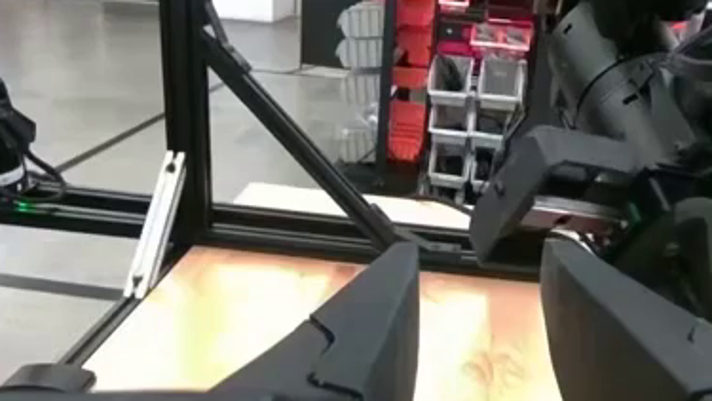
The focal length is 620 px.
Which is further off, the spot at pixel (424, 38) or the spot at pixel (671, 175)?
the spot at pixel (424, 38)

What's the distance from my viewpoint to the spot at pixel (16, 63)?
approx. 4.38 m

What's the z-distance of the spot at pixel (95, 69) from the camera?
approx. 4.37 m

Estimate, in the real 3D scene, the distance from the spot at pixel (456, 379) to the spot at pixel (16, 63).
approx. 4.69 m

